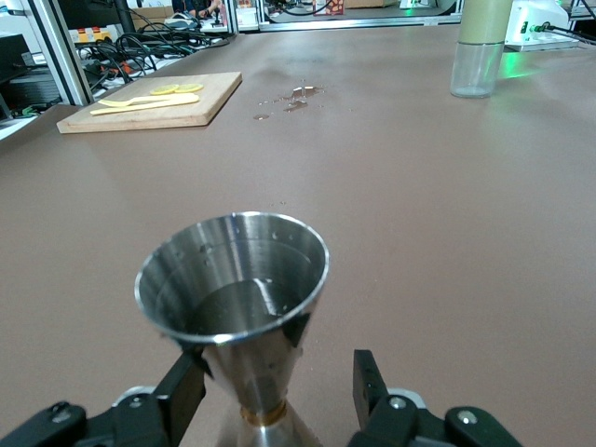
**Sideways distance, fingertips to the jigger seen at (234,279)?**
1.1 centimetres to the left

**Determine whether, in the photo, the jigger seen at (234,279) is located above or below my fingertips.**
above

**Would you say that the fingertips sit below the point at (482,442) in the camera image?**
no

